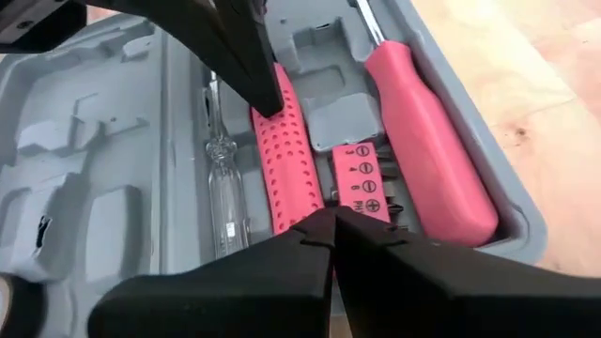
What distance separates the spot at pixel [316, 243] from the camera?
Answer: 6.3 centimeters
What distance separates the spot at pixel [247, 65] from the camera?
Answer: 13.7 centimeters
What distance separates the spot at pixel [529, 71] from the camera?
Answer: 12.1 centimeters
What distance separates the spot at pixel [565, 115] from the camera?
Answer: 11.1 centimeters
What distance separates the spot at pixel [269, 75] from the camera?
Answer: 13.9 centimeters
What distance separates the spot at pixel [519, 93] from the camera?
Answer: 11.8 centimeters
how far the spot at pixel [316, 243] from the spot at pixel [269, 75]
Answer: 9.7 centimeters
Could you estimate how far the spot at pixel [258, 63] is from the camera?
Answer: 13.6 centimeters
